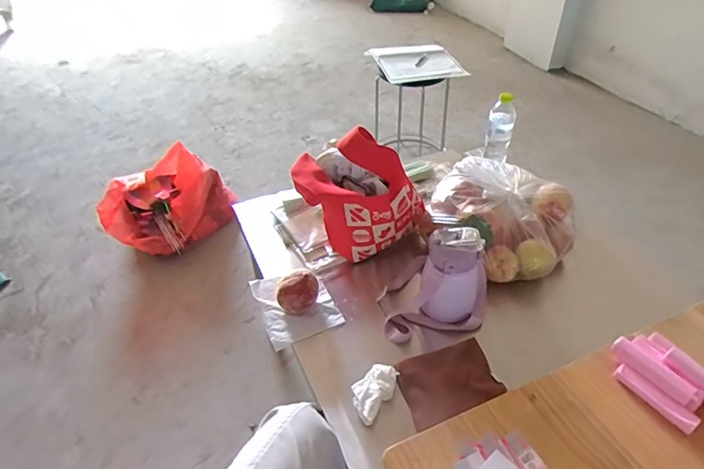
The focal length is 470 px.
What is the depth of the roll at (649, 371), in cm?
70.5
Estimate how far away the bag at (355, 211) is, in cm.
97.3
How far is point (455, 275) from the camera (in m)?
0.822
